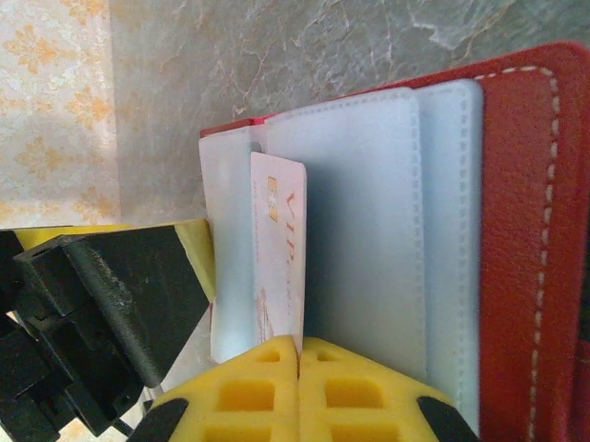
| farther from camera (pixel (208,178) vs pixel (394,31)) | pixel (208,178) |
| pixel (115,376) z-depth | 129 mm |
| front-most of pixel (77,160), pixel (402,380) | pixel (402,380) |
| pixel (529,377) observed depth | 55 mm |
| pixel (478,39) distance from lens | 63 mm |
